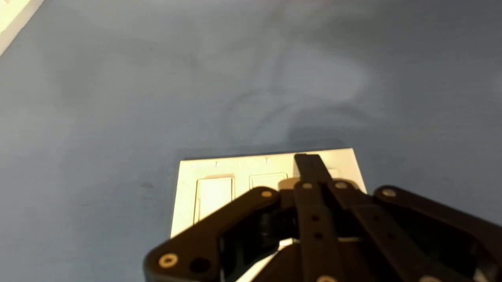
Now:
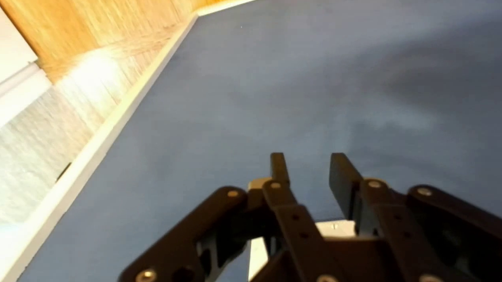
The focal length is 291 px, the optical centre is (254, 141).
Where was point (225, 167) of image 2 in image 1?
[149, 93]
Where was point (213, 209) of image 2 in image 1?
on the gripper
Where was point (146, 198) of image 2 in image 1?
[49, 123]
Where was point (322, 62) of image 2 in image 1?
out of view
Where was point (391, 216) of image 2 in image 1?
on the gripper
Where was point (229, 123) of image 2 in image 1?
[156, 41]
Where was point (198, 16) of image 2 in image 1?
out of view
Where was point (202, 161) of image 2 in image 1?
[121, 83]
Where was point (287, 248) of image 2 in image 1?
on the gripper
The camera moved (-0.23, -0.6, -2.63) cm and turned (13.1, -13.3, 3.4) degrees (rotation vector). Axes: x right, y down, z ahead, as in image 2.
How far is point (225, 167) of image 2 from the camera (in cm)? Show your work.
In image 1: (149, 93)
Lens distortion: small
With the camera's turn undone = (149, 93) rotated by (-13.1, 13.3, -3.4) degrees = (221, 165)
Parallax in x = 221 − 225 = -4 px, too small to triangulate
Depth ≈ 39.2 cm
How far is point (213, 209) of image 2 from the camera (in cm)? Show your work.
In image 1: it moves with the camera, so can't triangulate
Depth ≈ 11.0 cm
